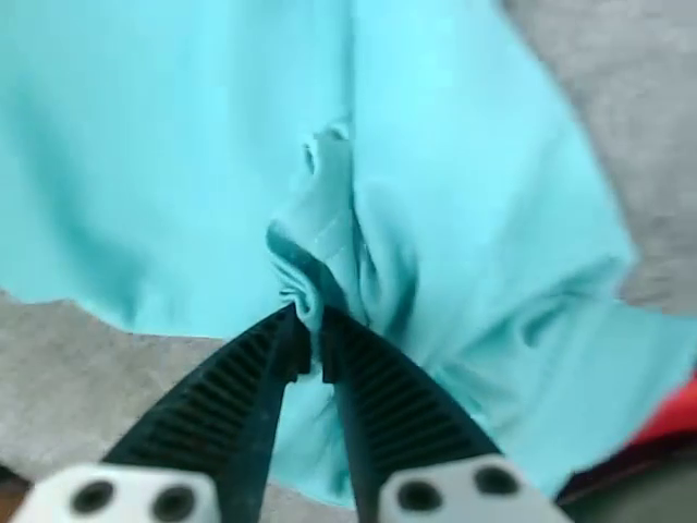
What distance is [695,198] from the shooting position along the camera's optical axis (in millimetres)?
149

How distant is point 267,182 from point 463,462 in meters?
0.090

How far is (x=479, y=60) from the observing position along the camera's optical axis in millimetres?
118

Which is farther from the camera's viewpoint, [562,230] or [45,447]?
[45,447]

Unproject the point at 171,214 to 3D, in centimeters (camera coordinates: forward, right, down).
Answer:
(15.2, -5.2, -1.3)

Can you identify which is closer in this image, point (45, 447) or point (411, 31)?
point (411, 31)

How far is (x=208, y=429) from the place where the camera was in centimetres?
9.1

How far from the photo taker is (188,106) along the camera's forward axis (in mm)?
134

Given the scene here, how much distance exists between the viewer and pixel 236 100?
13.0cm

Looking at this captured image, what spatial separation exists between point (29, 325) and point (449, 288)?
0.165 metres

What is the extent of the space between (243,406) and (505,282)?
81 mm

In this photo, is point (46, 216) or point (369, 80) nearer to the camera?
point (369, 80)

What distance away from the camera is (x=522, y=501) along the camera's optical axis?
0.074 metres

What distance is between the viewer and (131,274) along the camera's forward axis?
0.162 metres

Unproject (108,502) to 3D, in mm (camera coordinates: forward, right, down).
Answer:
(73, -35, 36)

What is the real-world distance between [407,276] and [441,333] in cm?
2.1

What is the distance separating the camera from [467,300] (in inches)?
5.61
